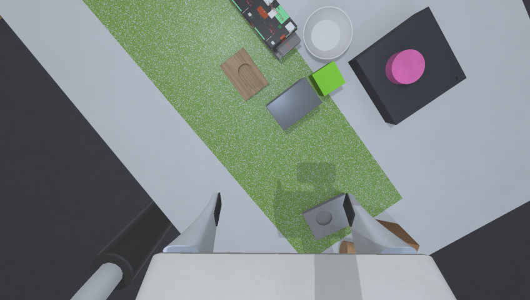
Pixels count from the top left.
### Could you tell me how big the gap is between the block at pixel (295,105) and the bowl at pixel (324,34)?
4.1 cm

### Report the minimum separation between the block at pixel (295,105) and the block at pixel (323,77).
1.1 cm

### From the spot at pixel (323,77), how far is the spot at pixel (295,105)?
6.7 cm

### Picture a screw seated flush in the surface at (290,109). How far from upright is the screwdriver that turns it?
0°

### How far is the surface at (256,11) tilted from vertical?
81°

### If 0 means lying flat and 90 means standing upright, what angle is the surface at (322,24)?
1°

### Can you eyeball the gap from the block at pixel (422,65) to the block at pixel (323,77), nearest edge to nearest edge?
3.1 cm

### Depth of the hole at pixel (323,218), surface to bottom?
0.8 cm

